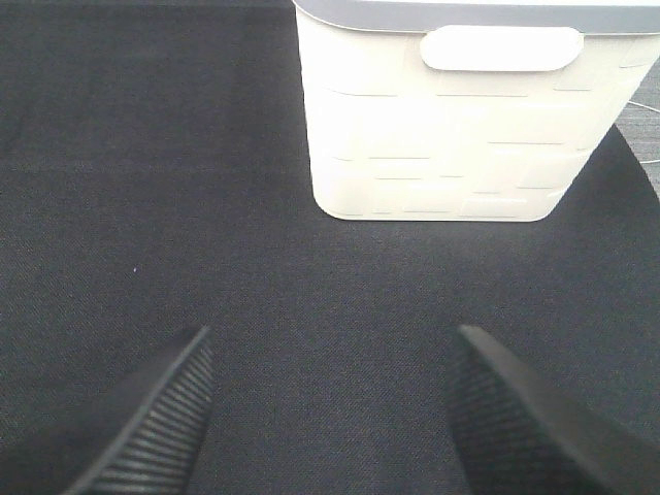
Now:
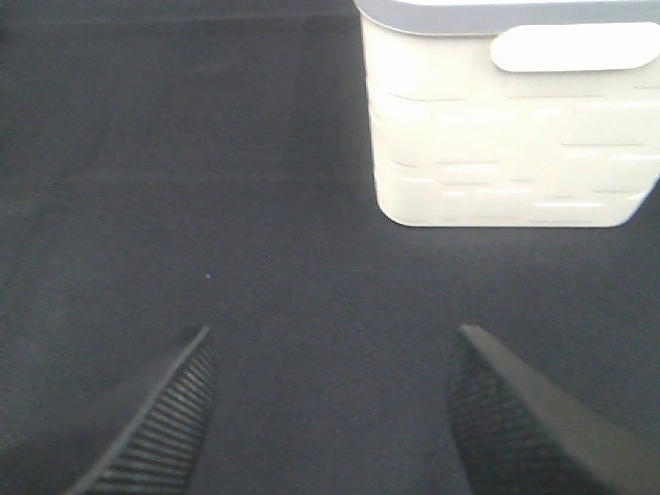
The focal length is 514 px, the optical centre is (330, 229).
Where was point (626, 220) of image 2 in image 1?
[546, 215]
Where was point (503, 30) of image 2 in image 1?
[432, 29]
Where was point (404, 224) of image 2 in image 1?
[339, 217]
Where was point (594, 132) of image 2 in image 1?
[517, 131]
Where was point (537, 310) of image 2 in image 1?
[464, 302]
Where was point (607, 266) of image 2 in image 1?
[529, 259]
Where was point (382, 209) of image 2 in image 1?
[317, 203]
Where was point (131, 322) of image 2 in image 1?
[52, 318]
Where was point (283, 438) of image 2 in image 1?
[212, 434]
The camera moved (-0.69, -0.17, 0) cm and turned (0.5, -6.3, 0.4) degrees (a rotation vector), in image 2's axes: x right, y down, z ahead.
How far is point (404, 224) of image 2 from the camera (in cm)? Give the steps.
In image 1: (339, 217)
Lens distortion: small
With the camera's turn undone = (339, 217) rotated by (-0.5, 6.3, -0.4) degrees = (396, 221)
Shift in x = 396 − 404 = -8 px, too small to triangulate
Depth by eye ≈ 44.6 cm
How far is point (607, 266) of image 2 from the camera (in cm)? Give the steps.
In image 1: (529, 259)
Lens distortion: small
With the camera's turn undone = (529, 259) rotated by (-0.5, 6.3, -0.4) degrees = (598, 263)
Shift in x = 598 − 607 = -9 px, too small to triangulate
Depth by eye ≈ 40.8 cm
